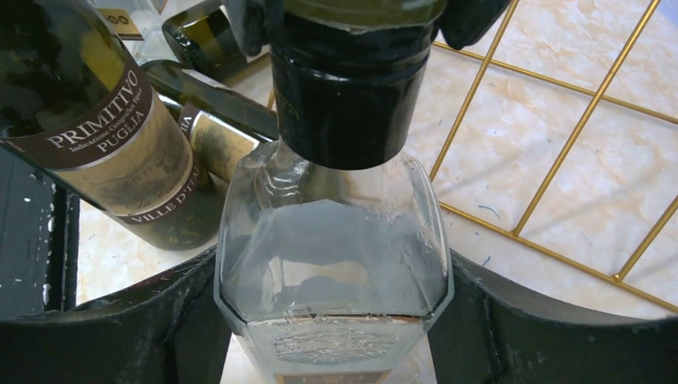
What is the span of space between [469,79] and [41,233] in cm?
45.2

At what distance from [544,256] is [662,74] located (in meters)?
0.285

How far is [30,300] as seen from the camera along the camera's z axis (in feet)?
0.916

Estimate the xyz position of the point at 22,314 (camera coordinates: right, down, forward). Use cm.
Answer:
(-25.4, 9.6, 27.4)

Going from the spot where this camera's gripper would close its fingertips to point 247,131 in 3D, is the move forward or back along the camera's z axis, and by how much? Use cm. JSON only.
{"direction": "forward", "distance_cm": 11.8}

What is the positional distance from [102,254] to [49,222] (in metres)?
0.065

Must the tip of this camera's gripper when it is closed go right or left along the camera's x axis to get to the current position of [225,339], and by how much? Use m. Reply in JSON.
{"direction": "left", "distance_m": 0.036}

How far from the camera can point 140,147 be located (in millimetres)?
184

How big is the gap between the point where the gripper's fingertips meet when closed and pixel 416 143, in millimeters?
228

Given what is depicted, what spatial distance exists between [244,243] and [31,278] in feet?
1.026

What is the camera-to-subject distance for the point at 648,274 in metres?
0.289

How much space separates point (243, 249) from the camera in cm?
8.9

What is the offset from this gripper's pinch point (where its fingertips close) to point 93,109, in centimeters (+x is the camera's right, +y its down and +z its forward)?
(-10.7, -5.9, 0.5)

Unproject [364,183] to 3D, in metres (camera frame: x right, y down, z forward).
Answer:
(0.006, -0.002, 0.079)

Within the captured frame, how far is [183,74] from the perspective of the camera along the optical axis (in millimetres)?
298

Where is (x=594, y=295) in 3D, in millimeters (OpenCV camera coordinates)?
(210, 83, 281)

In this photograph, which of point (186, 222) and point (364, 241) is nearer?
point (364, 241)

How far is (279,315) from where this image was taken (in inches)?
3.30

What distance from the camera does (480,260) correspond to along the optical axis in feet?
0.969

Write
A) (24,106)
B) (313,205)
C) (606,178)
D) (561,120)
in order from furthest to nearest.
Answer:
(561,120) → (606,178) → (24,106) → (313,205)

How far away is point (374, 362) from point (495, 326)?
0.051 meters

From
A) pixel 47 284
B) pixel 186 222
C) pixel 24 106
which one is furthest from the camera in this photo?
pixel 47 284

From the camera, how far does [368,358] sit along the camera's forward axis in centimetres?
11.0

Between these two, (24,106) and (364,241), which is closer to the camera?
(364,241)

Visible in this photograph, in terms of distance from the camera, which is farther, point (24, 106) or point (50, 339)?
point (24, 106)

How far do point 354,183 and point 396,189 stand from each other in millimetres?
17

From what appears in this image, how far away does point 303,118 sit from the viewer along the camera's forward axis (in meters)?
0.060
